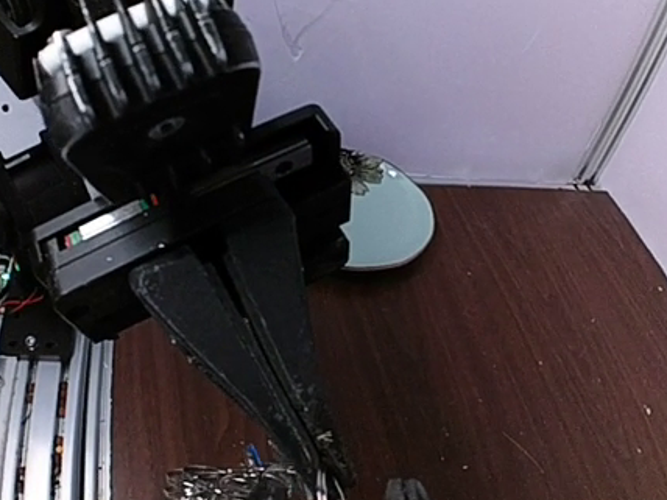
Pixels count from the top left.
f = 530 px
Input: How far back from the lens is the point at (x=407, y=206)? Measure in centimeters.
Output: I'd estimate 61.3cm.
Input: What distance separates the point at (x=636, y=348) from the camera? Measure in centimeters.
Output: Close to 54.7cm.
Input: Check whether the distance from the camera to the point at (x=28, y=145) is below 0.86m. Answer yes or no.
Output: yes
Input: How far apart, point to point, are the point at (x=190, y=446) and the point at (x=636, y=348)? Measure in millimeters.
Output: Looks like 495mm.
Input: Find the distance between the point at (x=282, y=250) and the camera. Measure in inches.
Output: About 5.5in from the camera.
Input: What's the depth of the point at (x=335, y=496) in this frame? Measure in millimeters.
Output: I'd estimate 131mm.
